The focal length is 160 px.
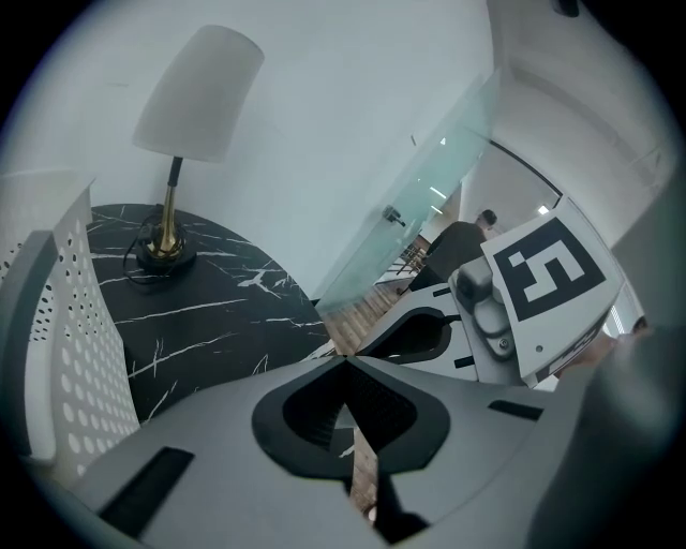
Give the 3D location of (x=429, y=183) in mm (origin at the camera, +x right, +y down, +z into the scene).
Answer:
(624, -663, 994)

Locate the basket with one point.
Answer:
(54,321)

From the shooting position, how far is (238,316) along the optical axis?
0.843ft

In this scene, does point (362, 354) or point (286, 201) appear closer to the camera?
point (362, 354)

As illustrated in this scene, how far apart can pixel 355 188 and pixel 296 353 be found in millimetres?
719

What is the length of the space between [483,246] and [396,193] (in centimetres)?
94.9

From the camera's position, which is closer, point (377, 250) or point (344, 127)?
point (344, 127)

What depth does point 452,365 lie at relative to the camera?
8.8 centimetres

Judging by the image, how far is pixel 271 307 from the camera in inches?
12.53

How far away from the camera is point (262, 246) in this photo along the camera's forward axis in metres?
0.636

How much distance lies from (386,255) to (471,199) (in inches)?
108.35

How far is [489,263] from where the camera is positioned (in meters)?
0.084

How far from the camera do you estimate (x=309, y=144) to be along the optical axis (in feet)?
1.481

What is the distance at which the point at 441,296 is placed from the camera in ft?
0.423

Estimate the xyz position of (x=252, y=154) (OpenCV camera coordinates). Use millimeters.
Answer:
(-269, -360, 377)

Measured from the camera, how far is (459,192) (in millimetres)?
2199

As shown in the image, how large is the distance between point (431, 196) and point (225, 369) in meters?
1.494

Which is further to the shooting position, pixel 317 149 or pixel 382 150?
pixel 382 150
